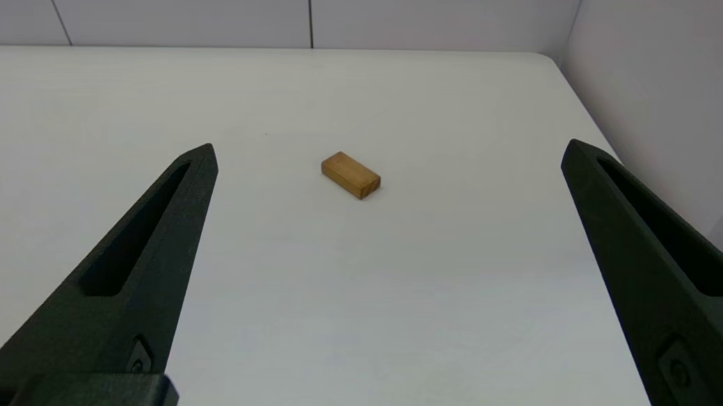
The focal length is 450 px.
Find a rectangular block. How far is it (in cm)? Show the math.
Position in the image: (351, 175)
Opposite edges: (327, 158), (374, 191)
Apparent span = √((374 - 327)² + (191 - 158)²) = 57 px
Physical span ≈ 6.0 cm
Depth = focal length × physical span / apparent span = 450 × 6.0 / 57 = 47.4 cm
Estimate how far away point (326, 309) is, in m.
0.34
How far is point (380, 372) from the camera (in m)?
0.30
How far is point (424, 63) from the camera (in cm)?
66.4
